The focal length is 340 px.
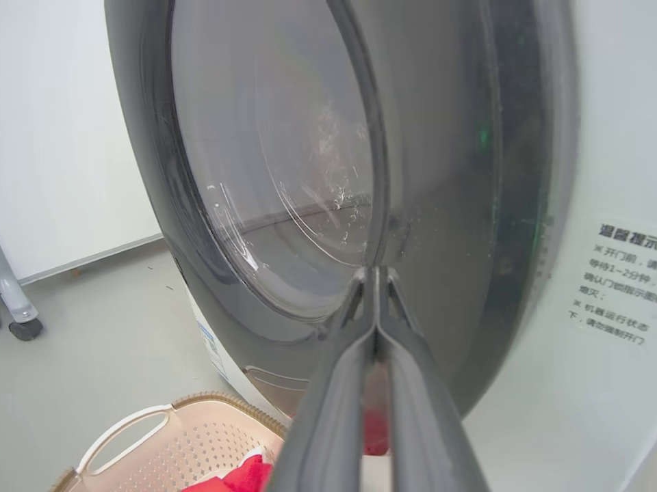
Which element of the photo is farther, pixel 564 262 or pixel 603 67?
pixel 564 262

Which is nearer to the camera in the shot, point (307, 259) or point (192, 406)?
point (307, 259)

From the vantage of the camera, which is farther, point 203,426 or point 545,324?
point 203,426

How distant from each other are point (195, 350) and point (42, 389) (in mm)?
266

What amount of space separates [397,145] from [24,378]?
85.3 cm

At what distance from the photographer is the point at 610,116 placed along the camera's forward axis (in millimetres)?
111

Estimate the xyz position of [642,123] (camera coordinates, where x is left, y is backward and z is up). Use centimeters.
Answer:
(-10.6, -10.4, 4.2)

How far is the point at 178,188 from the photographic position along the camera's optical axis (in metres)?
0.37

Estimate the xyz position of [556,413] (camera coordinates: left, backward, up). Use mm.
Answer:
(-118, -156, -87)

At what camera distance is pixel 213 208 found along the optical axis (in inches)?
14.27

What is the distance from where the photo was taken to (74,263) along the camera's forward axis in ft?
3.12

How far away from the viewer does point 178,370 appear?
2.150ft

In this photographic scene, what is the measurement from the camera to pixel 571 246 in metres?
0.13

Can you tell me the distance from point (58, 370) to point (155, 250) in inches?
21.78

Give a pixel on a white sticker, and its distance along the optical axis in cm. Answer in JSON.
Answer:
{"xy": [626, 283], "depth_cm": 11.9}

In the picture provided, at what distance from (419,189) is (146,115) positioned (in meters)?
0.32

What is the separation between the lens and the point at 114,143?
94.6 cm

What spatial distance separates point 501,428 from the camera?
0.602ft
